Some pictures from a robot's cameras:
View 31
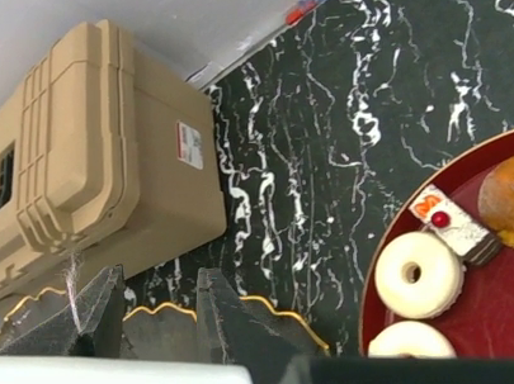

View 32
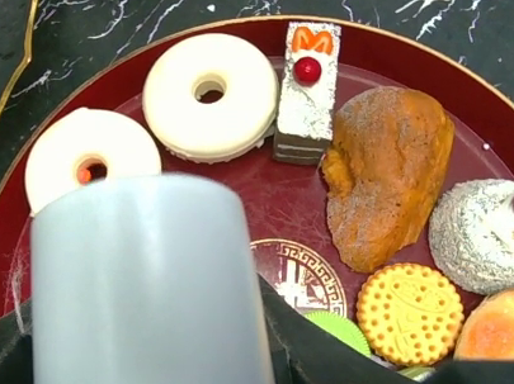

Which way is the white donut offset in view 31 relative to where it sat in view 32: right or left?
right

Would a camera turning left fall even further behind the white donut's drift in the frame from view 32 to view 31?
yes

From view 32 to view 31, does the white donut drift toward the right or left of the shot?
right

